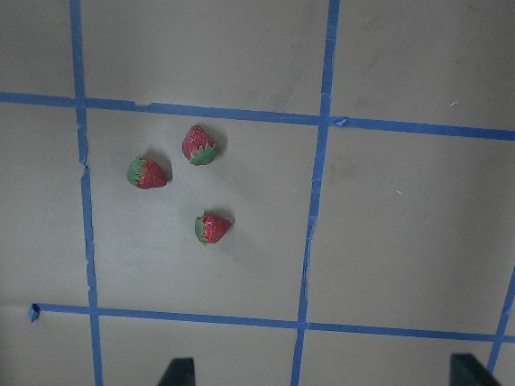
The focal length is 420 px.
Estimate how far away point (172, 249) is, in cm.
46.4
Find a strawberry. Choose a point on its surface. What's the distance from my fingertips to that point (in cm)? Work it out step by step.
Where the fingertips would meet: pixel (319, 366), depth ~ 16.0 cm
Strawberry: pixel (199, 150), depth ~ 40.1 cm
Ahead = object depth - fingertip depth = 40.1 - 16.0 = 24.1 cm
Right of the fingertips ~ -9.7 cm
Down from the fingertips ~ -12.0 cm
Distance = sqrt(ahead**2 + right**2 + down**2) = sqrt(24.1**2 + (-9.7)**2 + (-12.0)**2) = 28.6 cm
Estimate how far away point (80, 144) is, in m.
0.429
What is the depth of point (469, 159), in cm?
43.2
